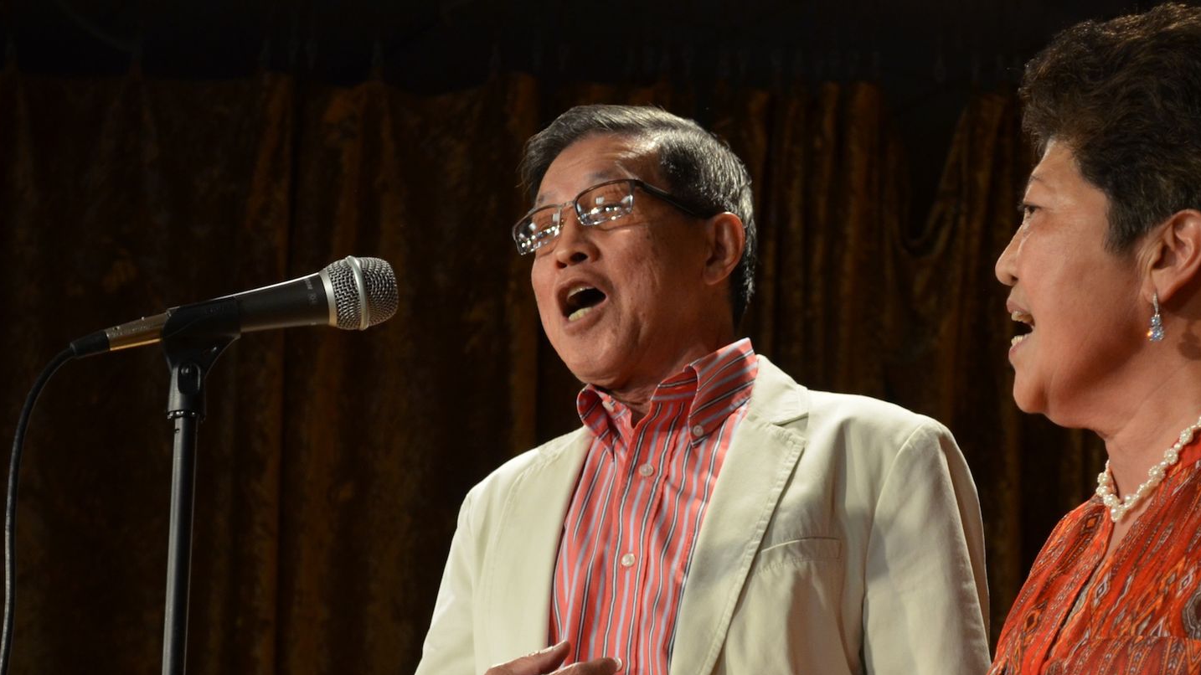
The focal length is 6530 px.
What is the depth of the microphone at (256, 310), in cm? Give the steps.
Edge pixels: (75, 341), (396, 310)
Actual span across the line of sight ≈ 22.5 cm
Span in pixels = √((396 - 75)² + (341 - 310)²) = 322 px
Distance from the camera = focal length × actual span / span in pixels = 6530 × 22.5 / 322 = 456.3 cm
